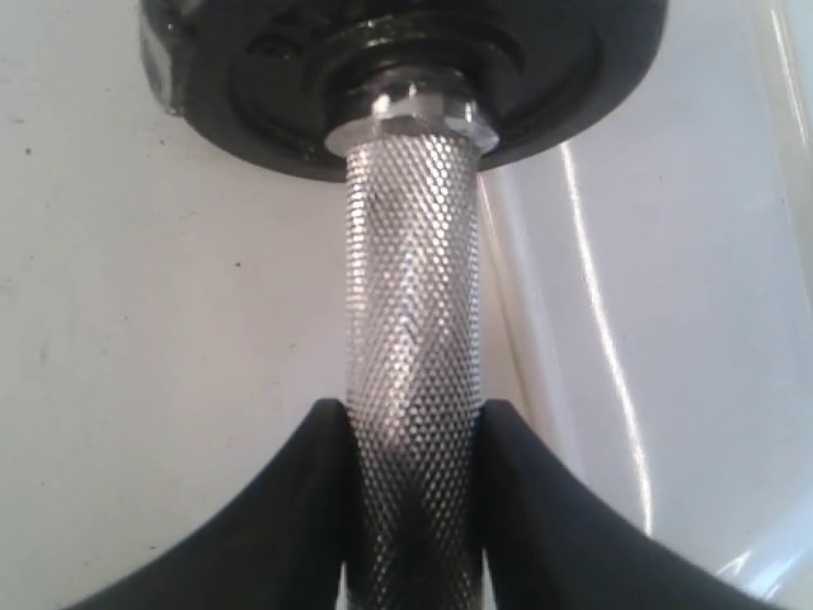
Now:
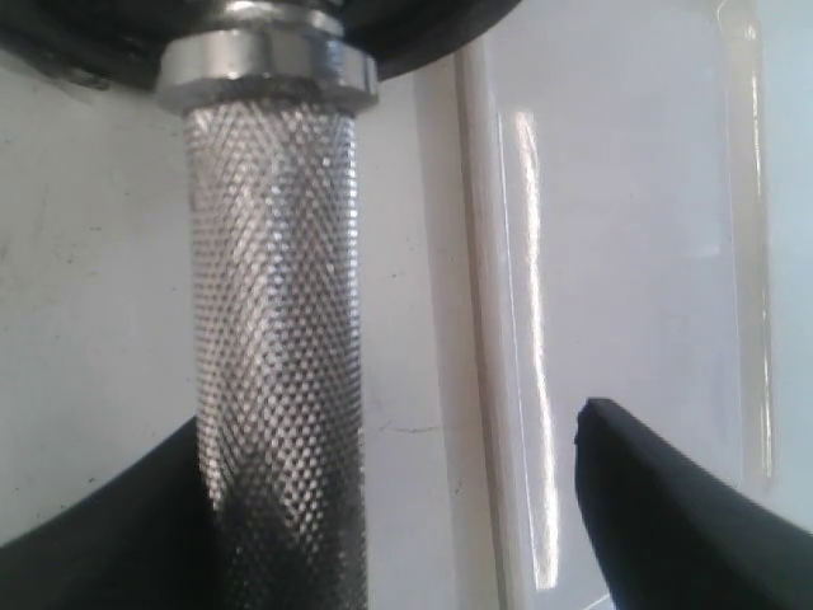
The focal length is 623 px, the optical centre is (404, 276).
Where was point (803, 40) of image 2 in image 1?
out of view
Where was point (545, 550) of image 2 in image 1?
hidden
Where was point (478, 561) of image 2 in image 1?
hidden
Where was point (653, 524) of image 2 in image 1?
on the gripper
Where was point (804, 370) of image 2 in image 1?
out of view
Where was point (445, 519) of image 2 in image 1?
hidden
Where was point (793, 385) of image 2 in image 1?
out of view
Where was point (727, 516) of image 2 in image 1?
on the gripper
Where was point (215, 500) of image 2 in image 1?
on the gripper
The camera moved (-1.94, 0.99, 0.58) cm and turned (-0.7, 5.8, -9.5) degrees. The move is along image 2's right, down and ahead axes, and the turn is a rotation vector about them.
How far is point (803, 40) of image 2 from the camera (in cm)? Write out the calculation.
Match in image 1: out of view, so can't triangulate
Estimated depth ≈ 35.0 cm
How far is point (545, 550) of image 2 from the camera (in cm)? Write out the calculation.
Match in image 1: hidden, so can't triangulate
Estimated depth ≈ 20.5 cm
